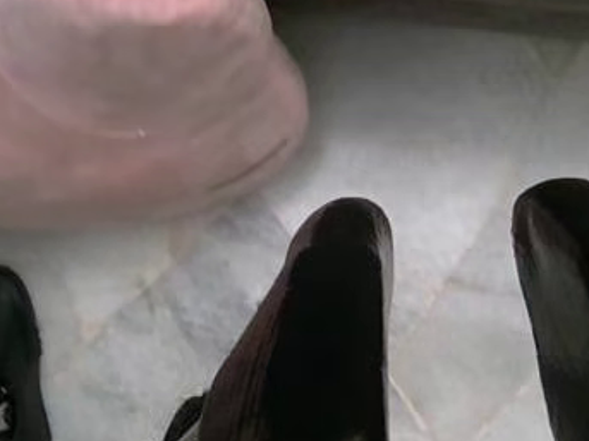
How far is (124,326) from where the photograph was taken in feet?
2.189

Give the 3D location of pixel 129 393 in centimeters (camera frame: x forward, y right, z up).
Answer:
(66.8, -15.4, -16.3)

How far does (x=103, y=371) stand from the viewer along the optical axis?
2.200ft

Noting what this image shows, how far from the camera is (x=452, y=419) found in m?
0.637

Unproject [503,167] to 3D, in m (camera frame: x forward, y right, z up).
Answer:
(0.636, 0.197, 0.051)

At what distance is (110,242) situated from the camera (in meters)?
0.669

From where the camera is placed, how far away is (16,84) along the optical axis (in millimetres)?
367

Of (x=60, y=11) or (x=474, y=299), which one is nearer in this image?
(x=60, y=11)

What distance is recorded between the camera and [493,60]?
636 millimetres

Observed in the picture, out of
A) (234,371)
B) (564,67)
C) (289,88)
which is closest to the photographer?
(234,371)

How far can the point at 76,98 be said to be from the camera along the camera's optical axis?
0.370 meters

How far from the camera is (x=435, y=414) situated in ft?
2.093

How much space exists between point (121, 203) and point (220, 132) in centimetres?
9.4

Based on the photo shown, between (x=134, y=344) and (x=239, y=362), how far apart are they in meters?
0.626

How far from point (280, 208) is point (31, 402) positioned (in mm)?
294

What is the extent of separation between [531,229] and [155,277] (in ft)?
1.963

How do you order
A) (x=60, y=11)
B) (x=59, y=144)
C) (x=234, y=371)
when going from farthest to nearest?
(x=59, y=144) > (x=60, y=11) > (x=234, y=371)

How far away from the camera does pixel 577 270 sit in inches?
2.91

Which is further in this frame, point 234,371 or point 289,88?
point 289,88

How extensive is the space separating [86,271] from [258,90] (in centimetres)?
32.7

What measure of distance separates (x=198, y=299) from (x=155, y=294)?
4.1 centimetres

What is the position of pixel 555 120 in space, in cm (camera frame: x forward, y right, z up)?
(63.2, 24.6, 9.4)
